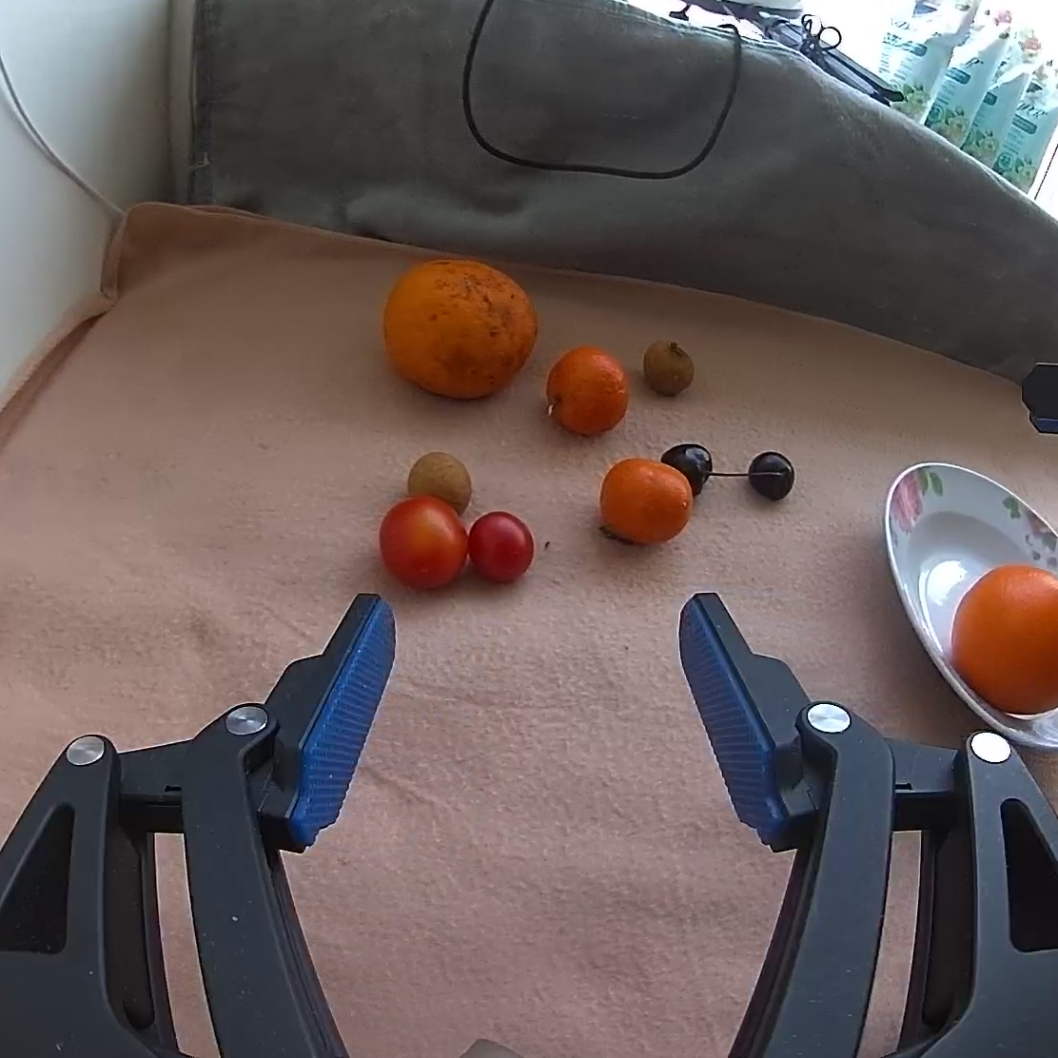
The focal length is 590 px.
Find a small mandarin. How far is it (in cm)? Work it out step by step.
Position in the image: (587, 389)
Edges: (587, 345), (587, 437)
Span in pixels = 437 - 345 = 92 px
True span: about 4.2 cm
Depth = focal length * true span / span in pixels = 590 * 4.2 / 92 = 26.9 cm
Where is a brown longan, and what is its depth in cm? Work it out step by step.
Position in the image: (668, 367)
Edges: (646, 348), (686, 389)
Span in pixels = sqrt((686 - 646)^2 + (389 - 348)^2) = 57 px
True span: about 3.1 cm
Depth = focal length * true span / span in pixels = 590 * 3.1 / 57 = 32.1 cm
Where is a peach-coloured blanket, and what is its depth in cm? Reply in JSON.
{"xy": [168, 678], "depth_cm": 15.1}
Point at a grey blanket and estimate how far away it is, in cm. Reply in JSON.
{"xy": [549, 134], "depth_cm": 30.9}
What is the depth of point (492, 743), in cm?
16.5
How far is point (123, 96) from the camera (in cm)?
23.1
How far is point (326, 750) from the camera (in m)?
0.07
